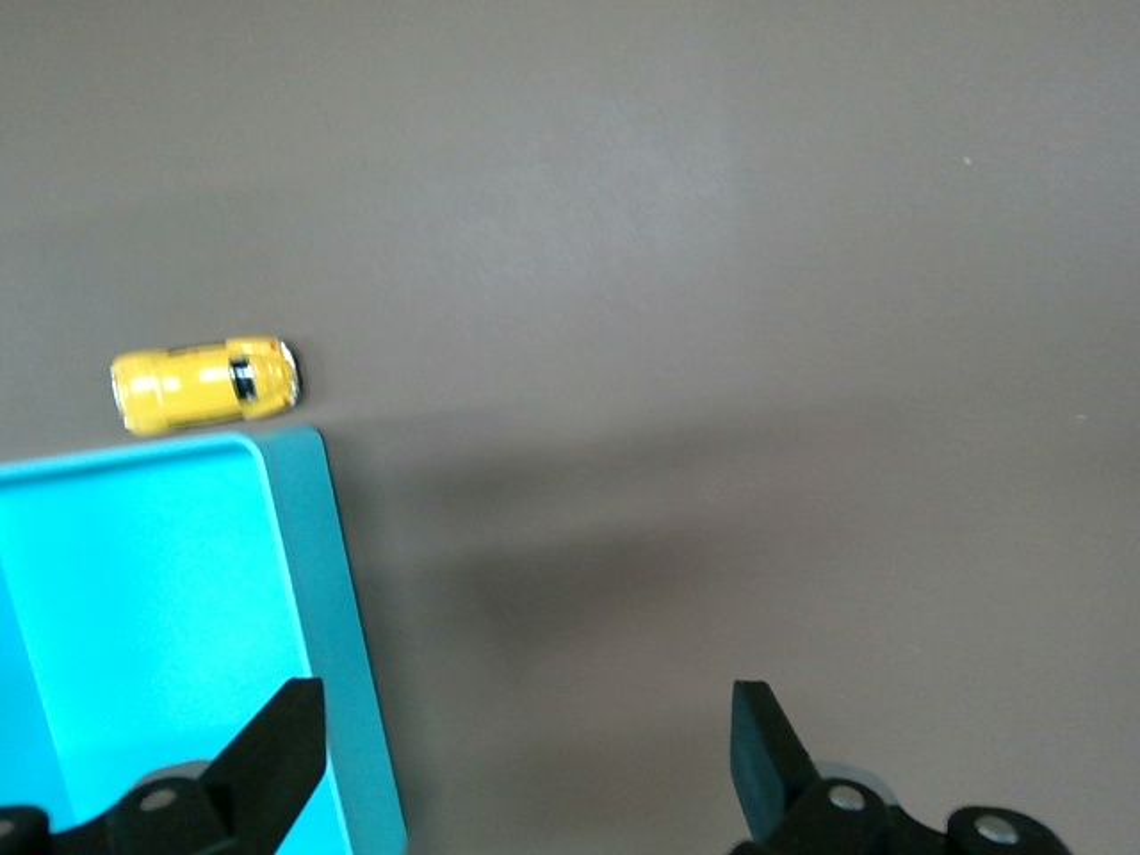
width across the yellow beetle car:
45 mm
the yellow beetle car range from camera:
400 mm
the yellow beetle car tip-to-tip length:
104 mm
